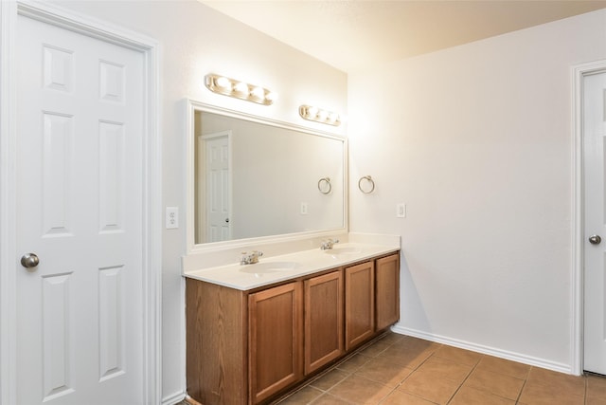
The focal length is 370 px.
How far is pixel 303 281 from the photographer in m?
2.21

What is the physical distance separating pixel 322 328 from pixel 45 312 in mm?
1501

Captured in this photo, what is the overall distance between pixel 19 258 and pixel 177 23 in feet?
4.82

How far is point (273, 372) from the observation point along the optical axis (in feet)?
6.66

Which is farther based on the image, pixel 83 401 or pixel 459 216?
pixel 459 216

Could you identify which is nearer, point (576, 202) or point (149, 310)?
point (149, 310)

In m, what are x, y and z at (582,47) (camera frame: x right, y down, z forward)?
(1.83, -1.01, 2.41)

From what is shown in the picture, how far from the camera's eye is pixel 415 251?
3125mm

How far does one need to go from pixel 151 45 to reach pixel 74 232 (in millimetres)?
1061

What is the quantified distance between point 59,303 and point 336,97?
2.64 m

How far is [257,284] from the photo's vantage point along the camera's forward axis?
1908 millimetres

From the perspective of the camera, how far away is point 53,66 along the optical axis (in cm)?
171

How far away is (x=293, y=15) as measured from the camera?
94.9 inches

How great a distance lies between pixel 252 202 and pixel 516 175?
1.90m

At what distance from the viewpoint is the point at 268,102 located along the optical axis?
2.62 m

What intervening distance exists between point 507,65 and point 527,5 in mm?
470

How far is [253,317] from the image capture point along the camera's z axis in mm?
1895

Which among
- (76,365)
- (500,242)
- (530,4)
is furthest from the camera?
(500,242)

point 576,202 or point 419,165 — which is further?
point 419,165

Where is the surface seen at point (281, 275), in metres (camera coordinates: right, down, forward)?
(-0.12, 0.42, 2.10)

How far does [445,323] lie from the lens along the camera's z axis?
298 cm

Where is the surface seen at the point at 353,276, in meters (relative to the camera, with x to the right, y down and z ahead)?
(0.36, 0.53, 2.63)

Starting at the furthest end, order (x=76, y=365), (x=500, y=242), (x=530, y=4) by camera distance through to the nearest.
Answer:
(x=500, y=242)
(x=530, y=4)
(x=76, y=365)
